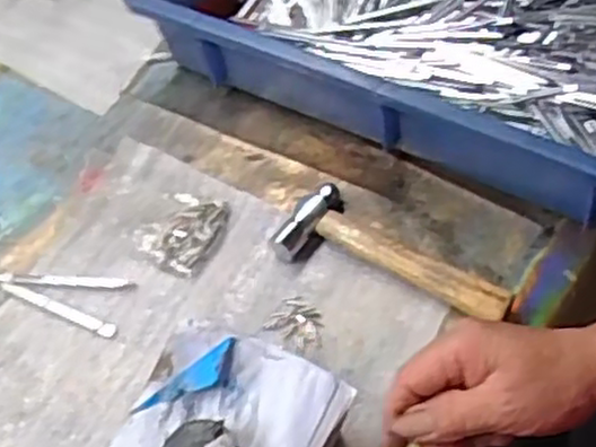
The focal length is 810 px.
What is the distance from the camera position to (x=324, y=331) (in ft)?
1.666

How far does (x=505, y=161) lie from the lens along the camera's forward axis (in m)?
0.505

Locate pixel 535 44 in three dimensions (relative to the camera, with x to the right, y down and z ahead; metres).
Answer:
(0.167, -0.126, 0.554)

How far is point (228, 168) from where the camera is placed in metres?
0.589

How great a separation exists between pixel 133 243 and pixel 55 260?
0.171 ft

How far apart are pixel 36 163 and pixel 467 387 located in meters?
0.376

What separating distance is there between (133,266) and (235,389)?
0.139m

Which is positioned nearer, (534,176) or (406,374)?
(406,374)

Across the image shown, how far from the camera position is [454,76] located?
555mm

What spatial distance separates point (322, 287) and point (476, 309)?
0.101 m

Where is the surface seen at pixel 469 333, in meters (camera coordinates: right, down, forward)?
(0.081, 0.052, 0.375)

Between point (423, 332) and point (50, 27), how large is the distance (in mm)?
403

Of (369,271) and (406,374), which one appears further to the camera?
(369,271)

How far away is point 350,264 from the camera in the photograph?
52.5 cm

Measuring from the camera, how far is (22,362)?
0.521 metres

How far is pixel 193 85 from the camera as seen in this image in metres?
0.643

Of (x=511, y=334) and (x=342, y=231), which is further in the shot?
(x=342, y=231)

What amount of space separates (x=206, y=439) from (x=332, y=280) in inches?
5.82

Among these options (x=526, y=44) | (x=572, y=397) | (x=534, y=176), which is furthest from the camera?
(x=526, y=44)

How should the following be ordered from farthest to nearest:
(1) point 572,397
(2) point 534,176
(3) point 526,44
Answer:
1. (3) point 526,44
2. (2) point 534,176
3. (1) point 572,397

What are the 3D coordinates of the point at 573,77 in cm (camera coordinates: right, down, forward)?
(18.7, -9.9, 53.1)

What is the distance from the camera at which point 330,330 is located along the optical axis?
508 millimetres

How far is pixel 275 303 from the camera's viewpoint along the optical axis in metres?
0.523
